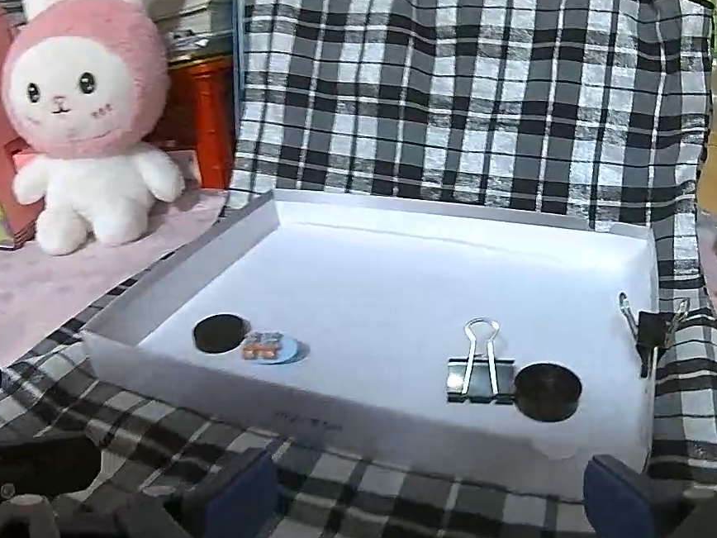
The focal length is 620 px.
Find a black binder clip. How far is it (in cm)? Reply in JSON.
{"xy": [481, 377], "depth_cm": 31.2}
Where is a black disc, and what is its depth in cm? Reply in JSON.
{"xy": [218, 333], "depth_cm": 36.0}
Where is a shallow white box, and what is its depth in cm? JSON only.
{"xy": [361, 430], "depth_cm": 26.9}
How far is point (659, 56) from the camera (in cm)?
42.6
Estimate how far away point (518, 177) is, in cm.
46.5
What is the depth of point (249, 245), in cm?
46.6
